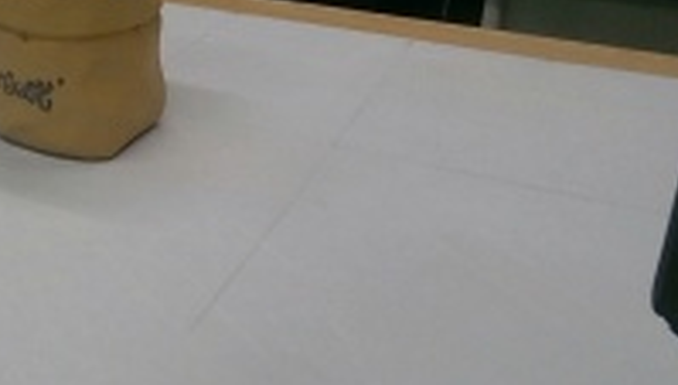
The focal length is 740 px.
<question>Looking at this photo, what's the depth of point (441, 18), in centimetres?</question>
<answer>179.1</answer>
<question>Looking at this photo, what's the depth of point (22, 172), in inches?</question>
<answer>11.8</answer>
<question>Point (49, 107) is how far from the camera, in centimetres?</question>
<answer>29.4</answer>
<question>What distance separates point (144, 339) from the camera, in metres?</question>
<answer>0.223</answer>
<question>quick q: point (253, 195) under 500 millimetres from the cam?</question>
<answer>Yes</answer>
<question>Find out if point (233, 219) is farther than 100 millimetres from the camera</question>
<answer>Yes</answer>
